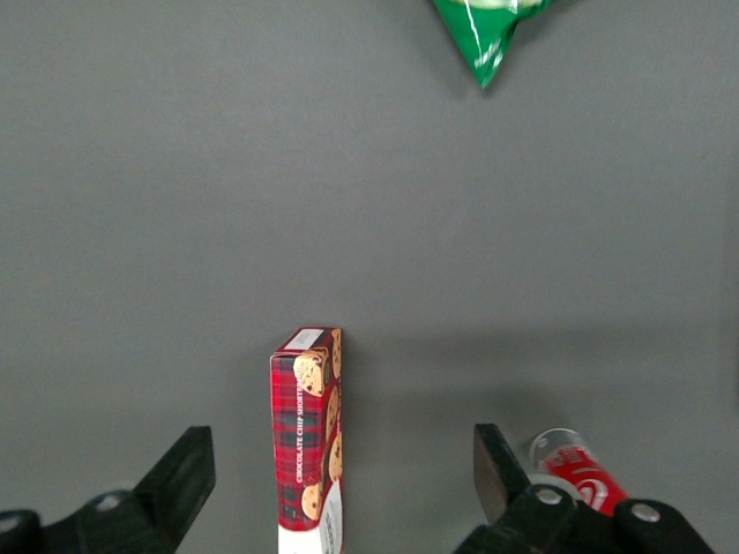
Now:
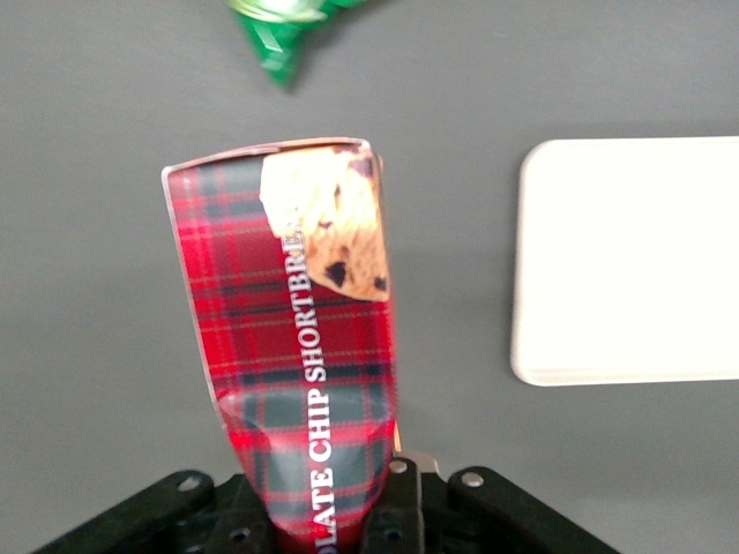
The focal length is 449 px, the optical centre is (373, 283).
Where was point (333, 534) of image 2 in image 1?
moved
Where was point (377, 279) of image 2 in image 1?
moved
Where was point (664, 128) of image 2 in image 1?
out of view
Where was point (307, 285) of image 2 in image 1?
moved
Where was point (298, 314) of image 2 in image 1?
moved
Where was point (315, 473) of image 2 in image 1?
moved
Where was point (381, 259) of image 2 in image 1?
moved
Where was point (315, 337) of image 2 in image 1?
moved
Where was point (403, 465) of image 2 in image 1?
on the gripper
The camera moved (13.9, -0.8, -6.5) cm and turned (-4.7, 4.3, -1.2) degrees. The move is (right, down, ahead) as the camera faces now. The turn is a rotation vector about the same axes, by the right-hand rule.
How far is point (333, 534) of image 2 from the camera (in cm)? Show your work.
In image 1: it moved, so can't triangulate
Estimated depth ≈ 9.4 cm
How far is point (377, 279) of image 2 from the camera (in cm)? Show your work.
In image 1: it moved, so can't triangulate
Estimated depth ≈ 9.8 cm
